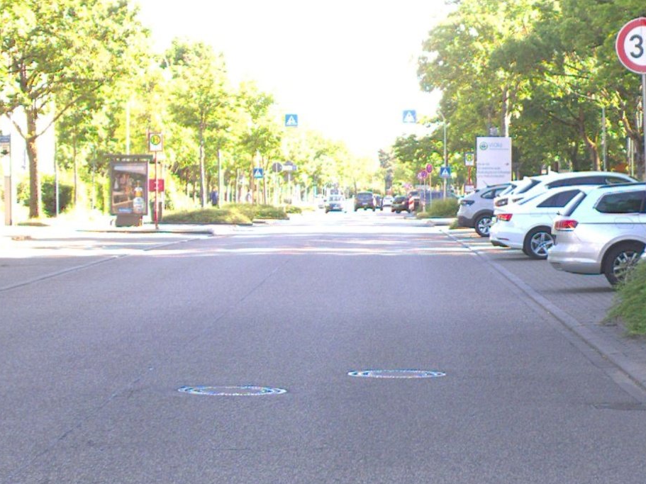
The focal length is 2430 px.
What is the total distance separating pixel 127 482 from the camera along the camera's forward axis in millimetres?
12455

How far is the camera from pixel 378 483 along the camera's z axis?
492 inches

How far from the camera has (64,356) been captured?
840 inches

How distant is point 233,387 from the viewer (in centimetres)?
1821
